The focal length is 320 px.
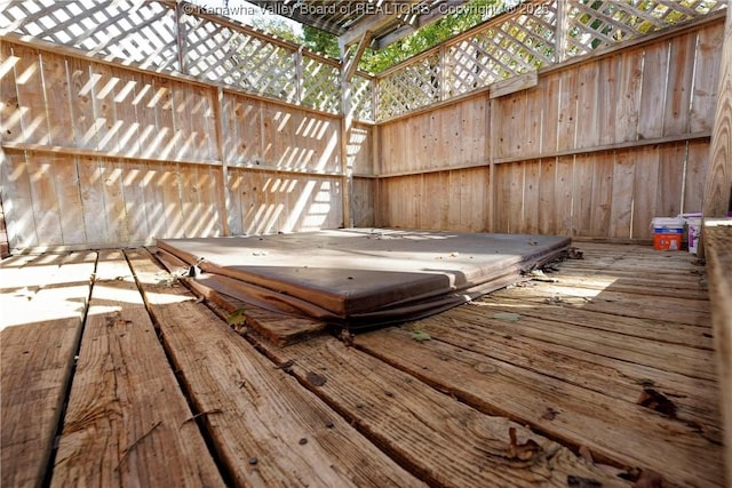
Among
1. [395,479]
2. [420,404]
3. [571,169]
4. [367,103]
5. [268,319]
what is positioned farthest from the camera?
[367,103]

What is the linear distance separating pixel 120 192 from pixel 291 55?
2770 millimetres

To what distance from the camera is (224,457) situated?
0.46m

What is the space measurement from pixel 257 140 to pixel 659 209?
435 cm

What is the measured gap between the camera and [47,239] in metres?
2.87

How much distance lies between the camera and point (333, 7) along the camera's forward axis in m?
4.08

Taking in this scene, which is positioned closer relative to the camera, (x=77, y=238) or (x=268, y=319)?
(x=268, y=319)

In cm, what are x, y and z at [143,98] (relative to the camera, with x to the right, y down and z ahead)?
(-231, -151, 331)

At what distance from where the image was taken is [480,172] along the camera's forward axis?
4.16 meters

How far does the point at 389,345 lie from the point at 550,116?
3.70 metres

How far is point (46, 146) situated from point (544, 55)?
5.13 meters

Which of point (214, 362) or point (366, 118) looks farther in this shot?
point (366, 118)

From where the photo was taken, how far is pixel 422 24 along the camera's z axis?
171 inches

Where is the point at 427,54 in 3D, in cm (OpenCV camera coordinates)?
(87, -271, 456)

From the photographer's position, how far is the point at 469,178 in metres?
4.28

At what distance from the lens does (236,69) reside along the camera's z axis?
3922 millimetres

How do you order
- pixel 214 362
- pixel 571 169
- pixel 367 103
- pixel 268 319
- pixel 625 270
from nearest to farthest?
1. pixel 214 362
2. pixel 268 319
3. pixel 625 270
4. pixel 571 169
5. pixel 367 103

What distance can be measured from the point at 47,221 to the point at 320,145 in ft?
10.4

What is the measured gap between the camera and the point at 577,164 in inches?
132

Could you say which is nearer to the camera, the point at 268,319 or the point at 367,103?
the point at 268,319

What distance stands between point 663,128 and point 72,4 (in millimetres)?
5501

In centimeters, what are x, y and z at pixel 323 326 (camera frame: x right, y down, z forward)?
(-13, 24, 94)

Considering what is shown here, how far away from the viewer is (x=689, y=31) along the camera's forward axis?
2.68 meters
